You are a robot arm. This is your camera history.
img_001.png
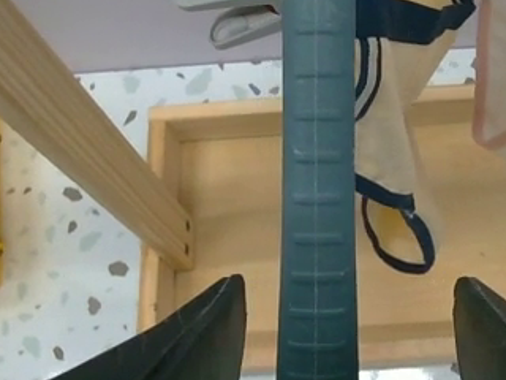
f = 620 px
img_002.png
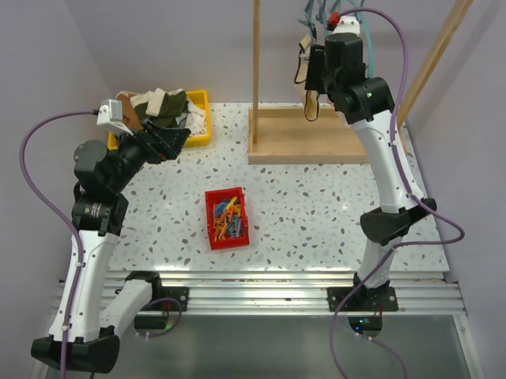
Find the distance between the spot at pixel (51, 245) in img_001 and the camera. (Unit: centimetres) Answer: 62cm
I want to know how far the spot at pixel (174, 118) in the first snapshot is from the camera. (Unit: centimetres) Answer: 58cm
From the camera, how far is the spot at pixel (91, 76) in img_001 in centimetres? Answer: 68cm
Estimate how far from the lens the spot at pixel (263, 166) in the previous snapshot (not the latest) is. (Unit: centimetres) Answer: 60cm
